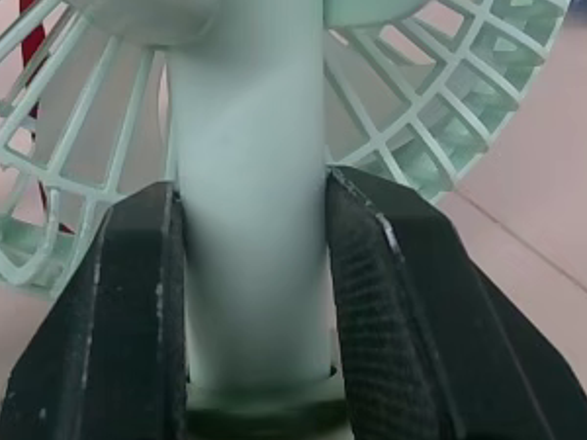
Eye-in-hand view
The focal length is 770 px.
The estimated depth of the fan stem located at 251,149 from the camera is 84 mm.
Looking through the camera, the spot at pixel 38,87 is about 91 mm away.
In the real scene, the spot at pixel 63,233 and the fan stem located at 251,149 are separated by 32 mm, point to point.
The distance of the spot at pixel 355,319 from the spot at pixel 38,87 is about 46 mm.
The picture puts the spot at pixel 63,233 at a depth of 101 mm.
